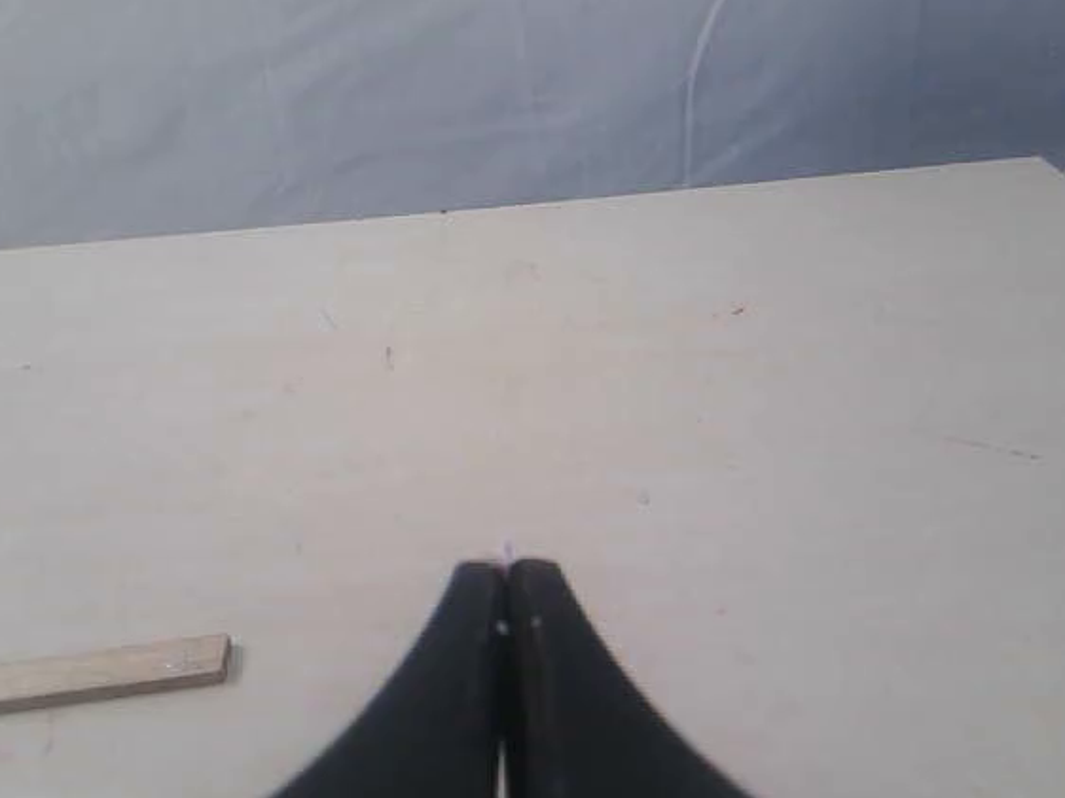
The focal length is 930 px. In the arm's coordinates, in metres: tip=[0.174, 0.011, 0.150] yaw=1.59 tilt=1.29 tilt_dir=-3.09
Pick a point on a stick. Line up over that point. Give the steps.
Stick: pixel (72, 673)
Going straight down, the gripper lands: below the picture
Error right in the picture ~ -0.183 m
Error up in the picture ~ 0.143 m
Picture right, in the arm's axes = (cos(yaw), sin(yaw)) = (cos(1.59), sin(1.59)) = (-0.019, 1.000)
Picture up, in the arm's axes = (-sin(yaw), cos(yaw)) = (-1.000, -0.019)
Move = error right * picture right + error up * picture up = -0.183 * (-0.019, 1.000) + 0.143 * (-1.000, -0.019) = (-0.140, -0.186) m
New position = tip + move = (0.174, 0.011) + (-0.140, -0.186) = (0.034, -0.175) m
Distance to move = sqrt((-0.140)**2 + (-0.186)**2) = 0.233 m
Lined up to begin with (within 0.02 m)? 0.233 >= 0.02, so no
